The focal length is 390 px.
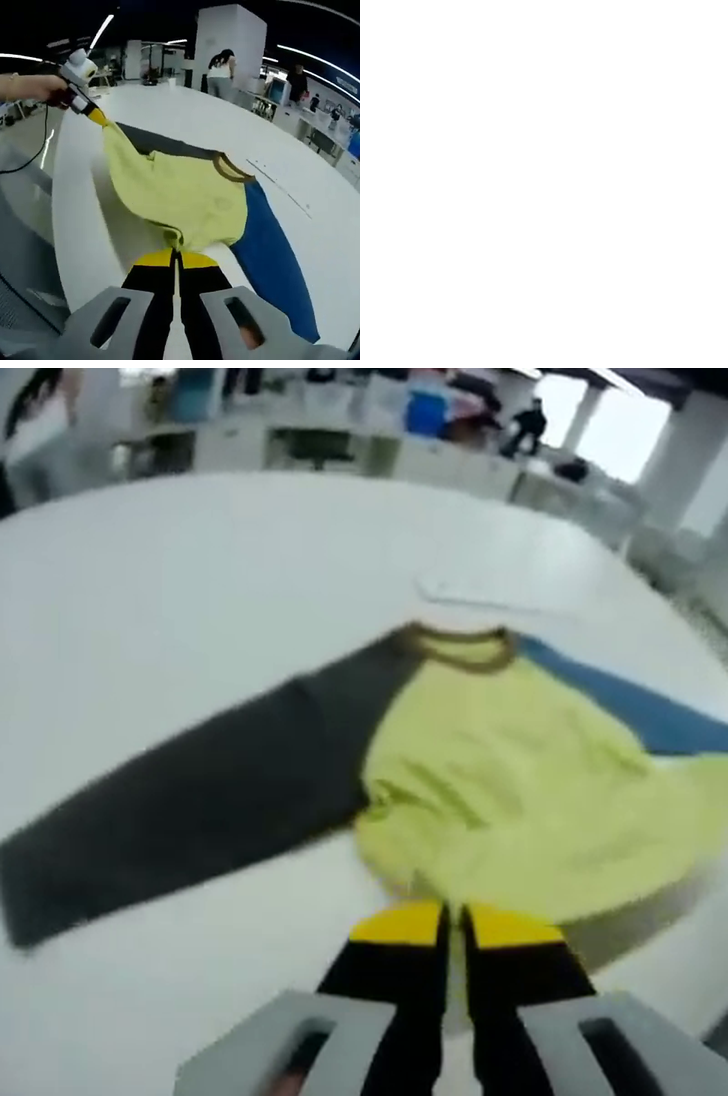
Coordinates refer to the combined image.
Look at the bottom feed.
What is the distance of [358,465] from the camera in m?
2.618

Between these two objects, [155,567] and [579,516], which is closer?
[155,567]

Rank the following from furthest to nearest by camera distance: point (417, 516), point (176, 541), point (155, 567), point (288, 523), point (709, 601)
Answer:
1. point (709, 601)
2. point (417, 516)
3. point (288, 523)
4. point (176, 541)
5. point (155, 567)

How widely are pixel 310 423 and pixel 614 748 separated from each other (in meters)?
2.240

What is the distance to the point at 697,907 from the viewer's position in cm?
23.4

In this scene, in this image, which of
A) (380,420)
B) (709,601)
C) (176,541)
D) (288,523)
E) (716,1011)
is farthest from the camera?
(709,601)

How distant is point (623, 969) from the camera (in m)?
0.203

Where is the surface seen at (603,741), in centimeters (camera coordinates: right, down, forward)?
(24.3, 1.0, 34.2)

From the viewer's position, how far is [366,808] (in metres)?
0.270

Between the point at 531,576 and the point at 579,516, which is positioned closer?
the point at 531,576

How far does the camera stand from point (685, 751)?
368mm

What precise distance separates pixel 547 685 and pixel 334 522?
458 mm

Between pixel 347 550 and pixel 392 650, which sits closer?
pixel 392 650

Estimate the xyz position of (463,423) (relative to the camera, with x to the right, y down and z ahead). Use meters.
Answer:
(0.469, -1.885, 1.750)

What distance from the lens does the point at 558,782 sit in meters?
0.303

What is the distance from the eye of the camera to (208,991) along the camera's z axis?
17.9cm

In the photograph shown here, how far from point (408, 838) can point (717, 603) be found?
17.085 feet

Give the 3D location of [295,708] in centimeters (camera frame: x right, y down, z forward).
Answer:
(-5.8, -2.0, 32.1)

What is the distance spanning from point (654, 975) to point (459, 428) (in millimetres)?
2603

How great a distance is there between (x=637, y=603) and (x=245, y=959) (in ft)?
3.028

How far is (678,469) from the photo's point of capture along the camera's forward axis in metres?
2.408

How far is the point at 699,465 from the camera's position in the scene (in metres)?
2.106

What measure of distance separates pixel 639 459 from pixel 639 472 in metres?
0.387
